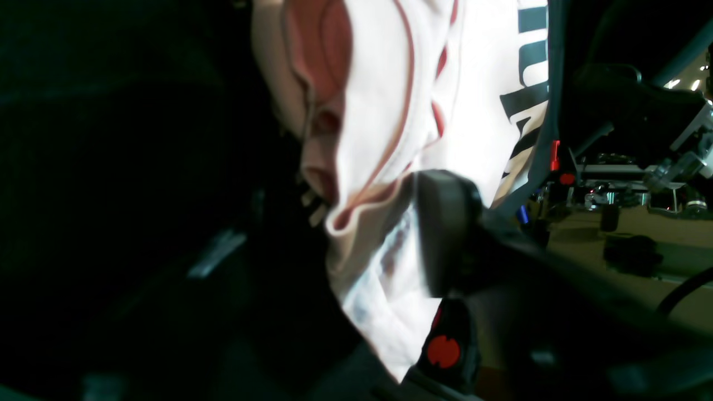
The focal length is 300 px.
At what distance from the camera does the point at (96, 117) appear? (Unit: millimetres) 83 mm
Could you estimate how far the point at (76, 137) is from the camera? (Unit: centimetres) 8.1 cm
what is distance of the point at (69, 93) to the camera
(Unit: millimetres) 79 mm
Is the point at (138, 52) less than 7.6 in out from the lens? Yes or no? Yes
